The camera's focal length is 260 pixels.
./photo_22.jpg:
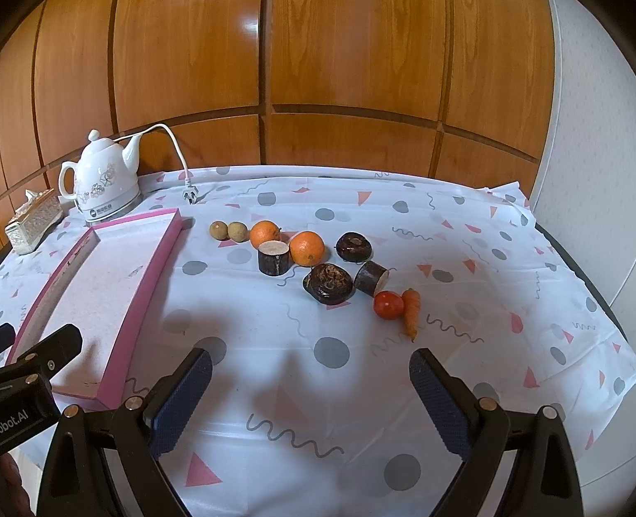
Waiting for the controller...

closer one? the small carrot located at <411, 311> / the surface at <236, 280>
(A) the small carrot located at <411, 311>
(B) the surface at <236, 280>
A

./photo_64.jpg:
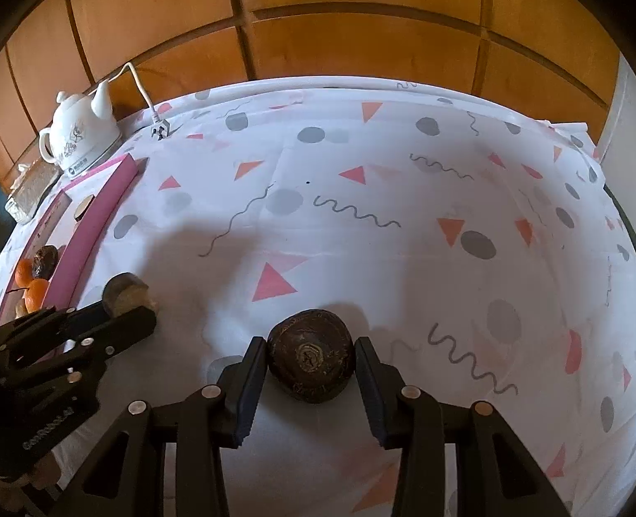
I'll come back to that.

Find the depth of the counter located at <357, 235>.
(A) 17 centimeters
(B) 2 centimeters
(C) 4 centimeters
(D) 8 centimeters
A

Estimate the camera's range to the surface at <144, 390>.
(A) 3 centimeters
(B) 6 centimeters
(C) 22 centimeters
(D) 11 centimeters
D

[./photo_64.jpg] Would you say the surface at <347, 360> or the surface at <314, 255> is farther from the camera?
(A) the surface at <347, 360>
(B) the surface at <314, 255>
B

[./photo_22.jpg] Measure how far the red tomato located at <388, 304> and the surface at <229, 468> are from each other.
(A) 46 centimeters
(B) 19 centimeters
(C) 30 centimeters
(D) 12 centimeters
B

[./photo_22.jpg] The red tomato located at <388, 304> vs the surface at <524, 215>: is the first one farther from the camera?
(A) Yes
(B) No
B

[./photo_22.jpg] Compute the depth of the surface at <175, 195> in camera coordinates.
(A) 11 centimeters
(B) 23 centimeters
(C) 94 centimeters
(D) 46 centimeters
D

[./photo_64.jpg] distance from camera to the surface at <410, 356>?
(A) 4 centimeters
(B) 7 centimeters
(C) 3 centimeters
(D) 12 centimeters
D

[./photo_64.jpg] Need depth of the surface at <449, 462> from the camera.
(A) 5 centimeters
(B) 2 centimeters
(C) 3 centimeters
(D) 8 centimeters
D

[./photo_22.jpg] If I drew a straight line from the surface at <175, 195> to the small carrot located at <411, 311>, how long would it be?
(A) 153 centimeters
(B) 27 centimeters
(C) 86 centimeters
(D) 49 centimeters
D

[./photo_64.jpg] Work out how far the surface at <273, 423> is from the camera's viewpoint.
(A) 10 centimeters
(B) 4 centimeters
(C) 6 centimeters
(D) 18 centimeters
A

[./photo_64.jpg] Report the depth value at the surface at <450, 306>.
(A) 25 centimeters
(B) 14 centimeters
B

